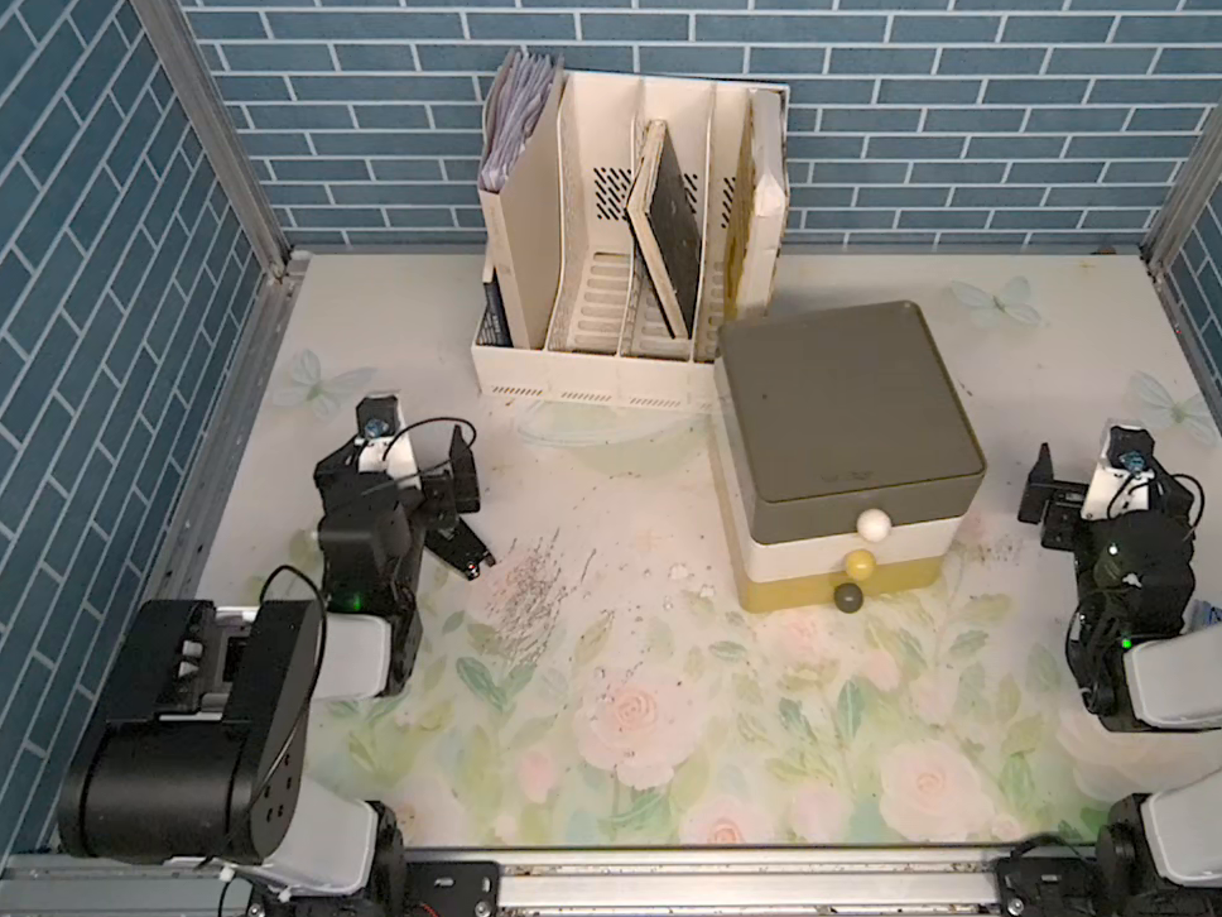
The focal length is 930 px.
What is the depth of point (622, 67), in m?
1.063
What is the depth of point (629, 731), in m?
0.849
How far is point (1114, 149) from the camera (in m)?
1.157
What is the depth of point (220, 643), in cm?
51.9
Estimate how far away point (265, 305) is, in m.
1.238
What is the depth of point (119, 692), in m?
0.471
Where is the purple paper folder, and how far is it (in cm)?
(528, 81), 97.5 cm
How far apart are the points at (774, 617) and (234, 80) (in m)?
0.845
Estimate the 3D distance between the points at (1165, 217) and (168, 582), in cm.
128.7
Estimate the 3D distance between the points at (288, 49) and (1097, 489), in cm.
95.1
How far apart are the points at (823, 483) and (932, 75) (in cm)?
54.0
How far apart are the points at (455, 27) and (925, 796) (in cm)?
89.6
